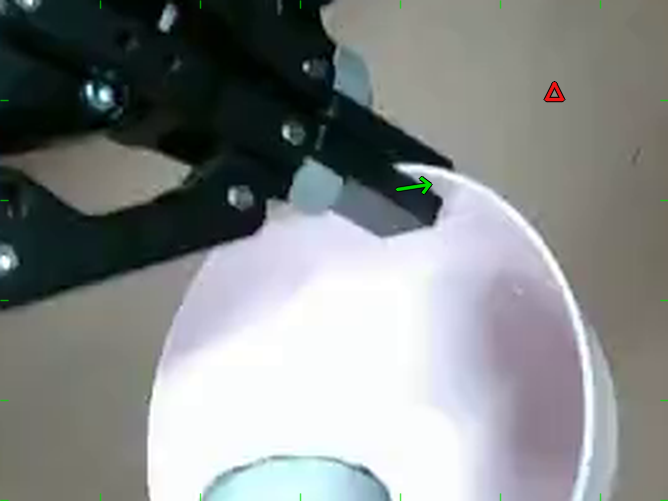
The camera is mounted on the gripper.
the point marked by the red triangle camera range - 51.3 cm
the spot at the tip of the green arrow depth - 21.7 cm
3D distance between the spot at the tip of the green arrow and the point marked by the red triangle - 31.8 cm
